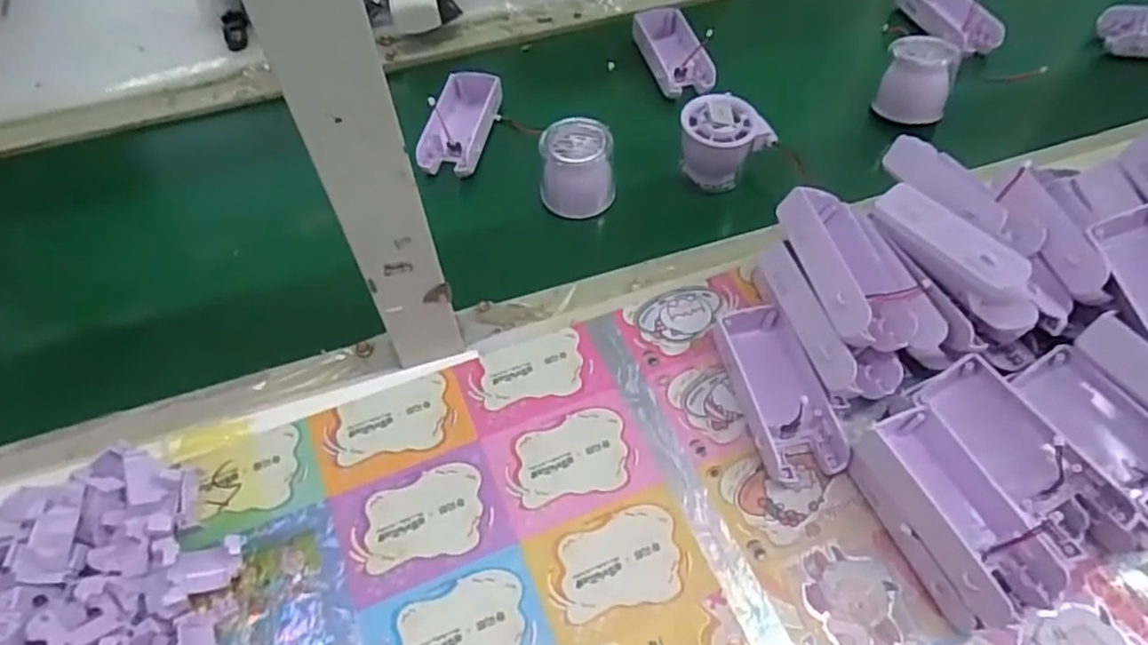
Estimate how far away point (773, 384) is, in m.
0.41
